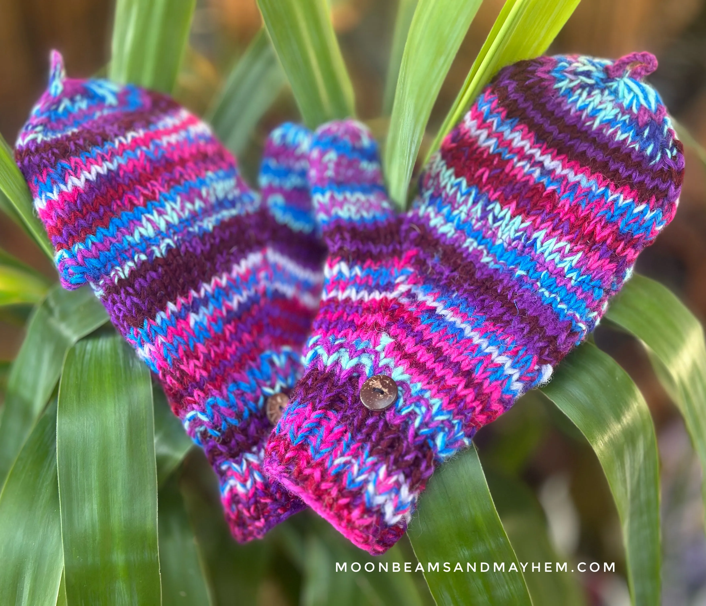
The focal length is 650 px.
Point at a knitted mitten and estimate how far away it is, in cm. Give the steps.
Pixel: (466, 279)
Edges: (300, 494), (639, 56)
Span in pixels = √((639 − 300)² + (494 − 56)²) = 554 px
Physical span ≈ 22.6 cm
Depth = focal length × physical span ÷ span in pixels = 650 × 22.6 ÷ 554 = 26.5 cm
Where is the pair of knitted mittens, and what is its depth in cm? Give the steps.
Pixel: (383, 270)
Edges: (66, 285), (674, 211)
Span in pixels = √((674 − 66)² + (285 − 211)²) = 612 px
Physical span ≈ 26.0 cm
Depth = focal length × physical span ÷ span in pixels = 650 × 26.0 ÷ 612 = 27.6 cm
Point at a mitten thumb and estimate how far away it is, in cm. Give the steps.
Pixel: (346, 181)
Edges: (341, 120), (345, 245)
Span in pixels = √((345 − 341)² + (245 − 120)²) = 125 px
Physical span ≈ 5.9 cm
Depth = focal length × physical span ÷ span in pixels = 650 × 5.9 ÷ 125 = 30.7 cm
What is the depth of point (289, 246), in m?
0.340
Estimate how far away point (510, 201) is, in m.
0.272
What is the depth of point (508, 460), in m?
0.437
